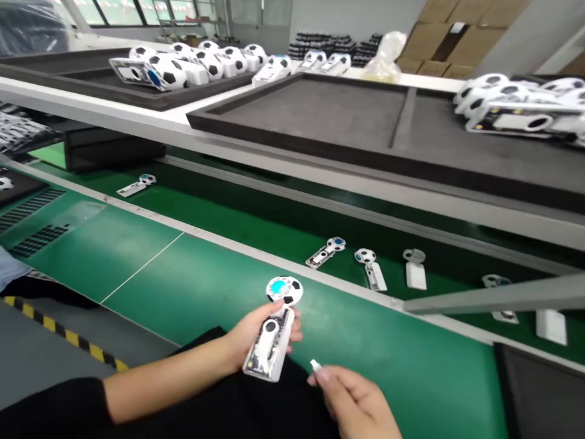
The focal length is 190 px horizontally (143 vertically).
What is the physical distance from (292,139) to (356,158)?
0.081 meters

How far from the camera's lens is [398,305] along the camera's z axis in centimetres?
60.6

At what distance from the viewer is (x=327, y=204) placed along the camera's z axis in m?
0.848

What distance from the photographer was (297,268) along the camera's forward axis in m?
0.636

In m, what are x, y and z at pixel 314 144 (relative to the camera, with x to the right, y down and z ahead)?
(0.025, -0.116, 0.227)

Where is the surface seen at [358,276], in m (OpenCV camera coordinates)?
(0.228, 0.266, 0.687)

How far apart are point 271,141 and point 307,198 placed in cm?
64.2

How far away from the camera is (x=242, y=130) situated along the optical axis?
9.67 inches

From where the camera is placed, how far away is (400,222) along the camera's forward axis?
778 mm

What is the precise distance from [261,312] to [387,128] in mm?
417

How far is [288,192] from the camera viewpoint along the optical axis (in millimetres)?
890

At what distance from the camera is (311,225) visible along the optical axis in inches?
48.74

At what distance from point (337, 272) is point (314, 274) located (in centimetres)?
10.1

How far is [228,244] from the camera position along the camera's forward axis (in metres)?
0.672

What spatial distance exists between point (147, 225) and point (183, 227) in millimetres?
136

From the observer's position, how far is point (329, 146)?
0.736 feet

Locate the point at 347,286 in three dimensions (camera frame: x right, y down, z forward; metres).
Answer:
(0.173, 0.281, 0.619)
